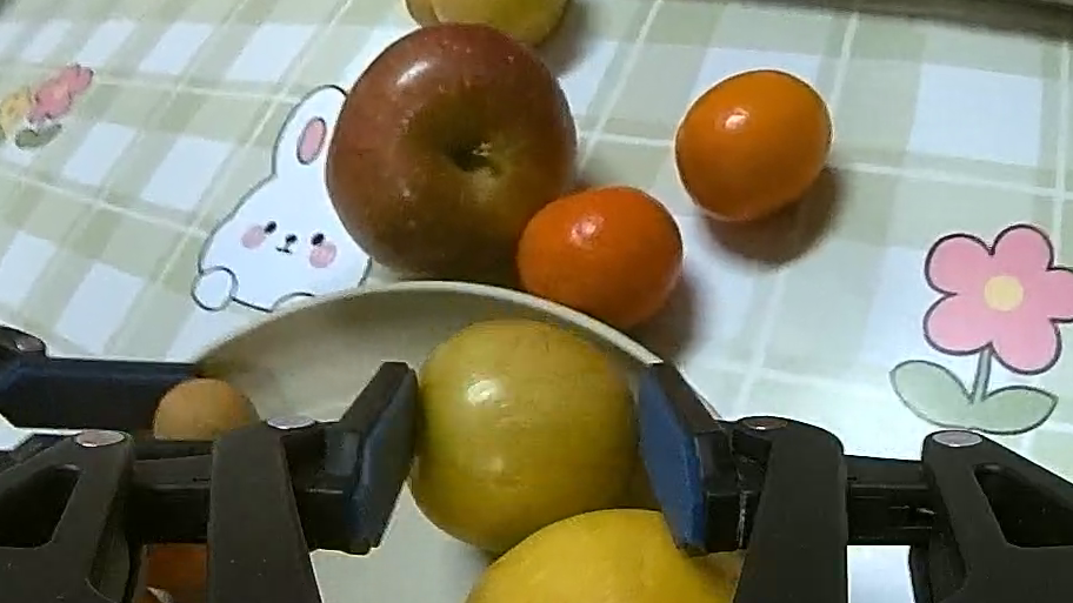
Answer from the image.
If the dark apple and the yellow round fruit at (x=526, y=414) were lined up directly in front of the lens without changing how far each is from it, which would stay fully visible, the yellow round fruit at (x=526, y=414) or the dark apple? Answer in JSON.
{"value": "the yellow round fruit"}
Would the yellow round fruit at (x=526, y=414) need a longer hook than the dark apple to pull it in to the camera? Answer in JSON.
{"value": "no"}
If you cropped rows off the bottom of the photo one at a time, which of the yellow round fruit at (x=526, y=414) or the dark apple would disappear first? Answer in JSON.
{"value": "the yellow round fruit"}
